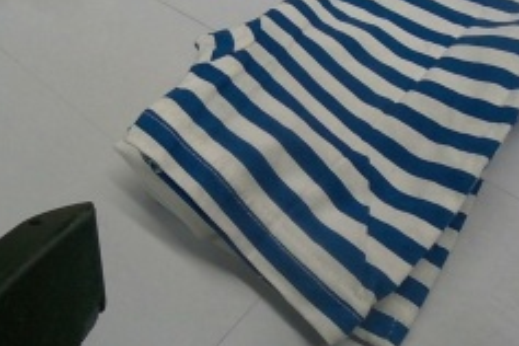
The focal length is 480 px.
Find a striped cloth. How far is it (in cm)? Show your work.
Location: (316, 145)
Opposite edges: (221, 31), (480, 181)
Size in pixels = √((480 − 221)² + (181 − 31)²) = 299 px
Physical size ≈ 13.6 cm
Distance from the camera = focal length × physical size ÷ size in pixels = 480 × 13.6 ÷ 299 = 21.8 cm
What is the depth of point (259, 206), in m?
0.191
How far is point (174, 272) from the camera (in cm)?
21.1
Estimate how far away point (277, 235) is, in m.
0.189
